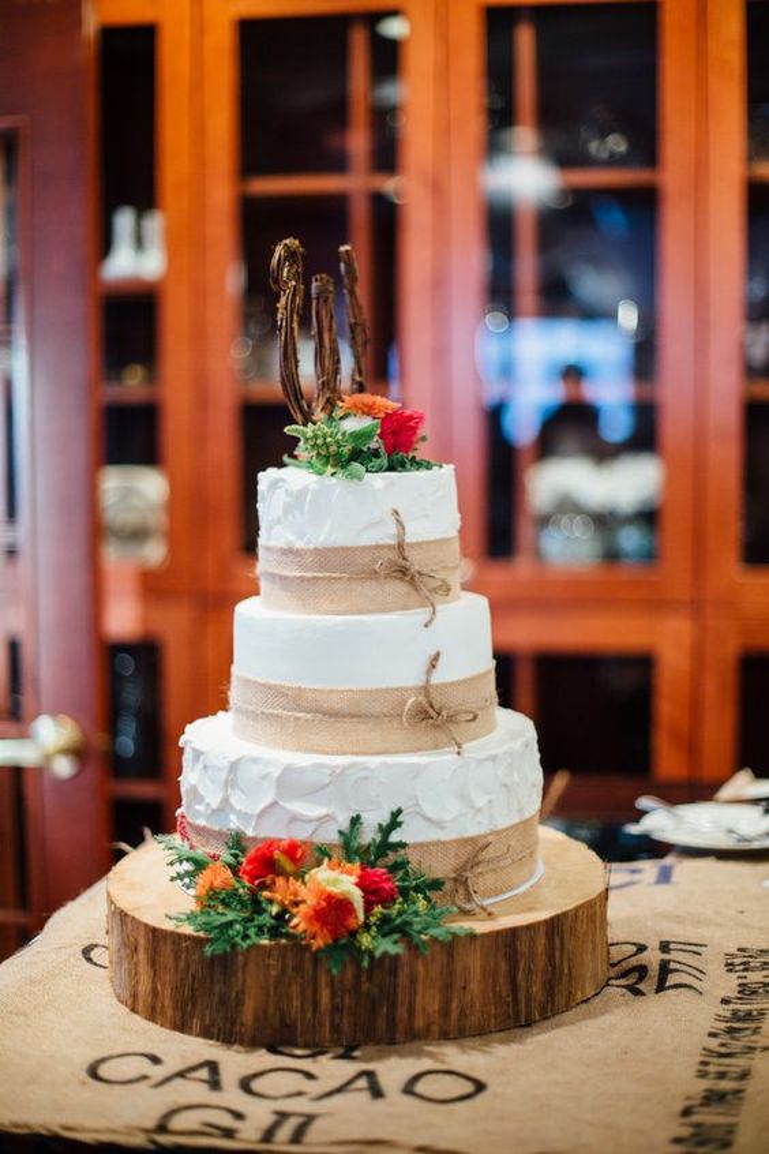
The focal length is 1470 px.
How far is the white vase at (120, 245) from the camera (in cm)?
339.3
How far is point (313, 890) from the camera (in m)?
1.264
